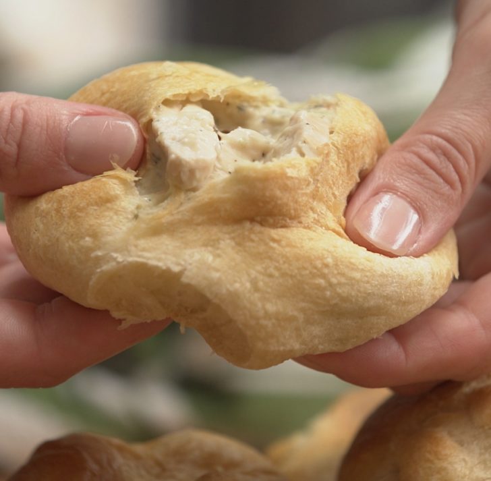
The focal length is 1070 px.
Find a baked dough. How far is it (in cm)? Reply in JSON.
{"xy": [228, 220], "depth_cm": 21.6}
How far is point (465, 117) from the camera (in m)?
0.257
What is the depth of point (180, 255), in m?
0.210
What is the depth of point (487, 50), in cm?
27.0
